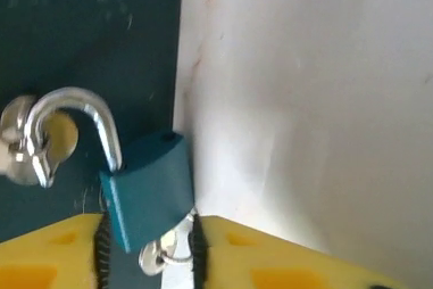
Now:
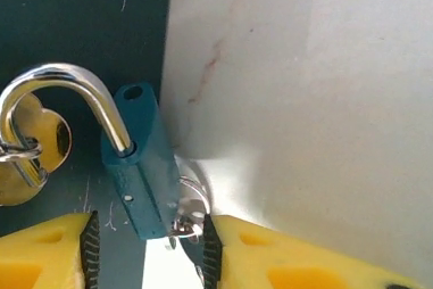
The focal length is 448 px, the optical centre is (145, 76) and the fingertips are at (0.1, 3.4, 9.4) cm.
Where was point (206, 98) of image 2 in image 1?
[194, 94]
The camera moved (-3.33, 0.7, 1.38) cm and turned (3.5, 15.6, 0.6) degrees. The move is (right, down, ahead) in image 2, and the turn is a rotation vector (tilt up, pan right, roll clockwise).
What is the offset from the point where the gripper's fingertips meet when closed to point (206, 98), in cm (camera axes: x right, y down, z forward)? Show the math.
In image 1: (194, 94)
Lens distortion: small
With the camera's turn undone = (194, 94) rotated by (-3.5, -15.6, -0.6) degrees = (71, 122)
Shift in x = 71 - 206 = -135 px
Pixels from centre = 71 - 145 = -74 px
Depth = (focal length * move right - pixels from centre * move ahead) / shift = (448 * (-3.33) - (-74) * 1.38) / (-135) = (-1491.84 - (-102.12)) / (-135) = -1389.72 / (-135) = 10.3 cm
Right of the camera = (x - centre x) * depth / focal length = (206 - 145) * 10.3 / 448 = 1.4 cm
Down from the camera = (y - centre y) * depth / focal length = (98 - 76) * 10.3 / 448 = 0.5 cm
Offset = (right, down, depth) - fingertips = (1.4, 0.5, 10.3) - (0.1, 3.4, 9.4) = (1.3, -2.9, 0.9) cm
Would the fingertips close on that exact spot? no
